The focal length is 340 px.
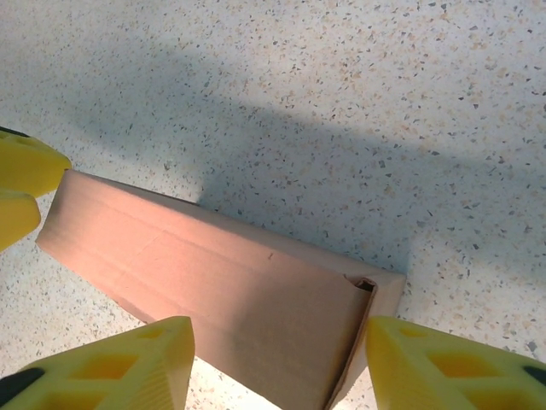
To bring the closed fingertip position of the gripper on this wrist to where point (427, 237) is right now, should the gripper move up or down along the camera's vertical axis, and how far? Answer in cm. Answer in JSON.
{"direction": "up", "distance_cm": 1.9}

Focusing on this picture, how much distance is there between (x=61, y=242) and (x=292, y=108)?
0.156m

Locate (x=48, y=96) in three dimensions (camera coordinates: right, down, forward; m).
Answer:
(-0.255, -0.126, 0.372)

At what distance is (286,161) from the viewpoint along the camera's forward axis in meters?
0.221

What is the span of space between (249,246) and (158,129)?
8.44 inches

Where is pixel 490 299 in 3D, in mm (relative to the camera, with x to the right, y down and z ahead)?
(104, 44, 159)

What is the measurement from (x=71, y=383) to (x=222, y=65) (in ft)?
0.809

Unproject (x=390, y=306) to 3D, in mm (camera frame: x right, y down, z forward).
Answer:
(47, 40, 136)

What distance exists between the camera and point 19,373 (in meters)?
0.063

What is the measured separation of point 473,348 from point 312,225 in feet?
0.455

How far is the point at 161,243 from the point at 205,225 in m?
0.021

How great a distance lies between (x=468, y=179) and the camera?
0.171 metres

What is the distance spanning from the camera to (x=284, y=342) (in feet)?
0.310

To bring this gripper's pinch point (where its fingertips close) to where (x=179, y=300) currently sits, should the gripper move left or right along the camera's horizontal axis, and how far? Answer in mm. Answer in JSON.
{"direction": "left", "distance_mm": 34}

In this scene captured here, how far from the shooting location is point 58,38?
15.01 inches

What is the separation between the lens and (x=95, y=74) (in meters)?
0.336

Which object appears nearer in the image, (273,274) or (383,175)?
(273,274)

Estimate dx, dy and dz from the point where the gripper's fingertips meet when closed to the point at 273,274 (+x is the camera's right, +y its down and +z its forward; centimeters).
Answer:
(-0.2, -1.5, 0.5)

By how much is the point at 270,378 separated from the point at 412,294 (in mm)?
109

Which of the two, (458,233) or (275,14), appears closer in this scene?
(458,233)

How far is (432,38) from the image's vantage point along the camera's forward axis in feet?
0.625

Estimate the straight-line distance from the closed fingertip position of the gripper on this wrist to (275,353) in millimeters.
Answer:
7

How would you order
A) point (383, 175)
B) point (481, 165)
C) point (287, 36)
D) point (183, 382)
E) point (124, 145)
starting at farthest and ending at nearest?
point (124, 145) > point (287, 36) > point (383, 175) > point (481, 165) > point (183, 382)

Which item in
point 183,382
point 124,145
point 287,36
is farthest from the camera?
point 124,145

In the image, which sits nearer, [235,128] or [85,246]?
[85,246]

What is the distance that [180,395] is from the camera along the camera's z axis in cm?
8.3

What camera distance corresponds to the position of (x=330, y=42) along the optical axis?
220mm
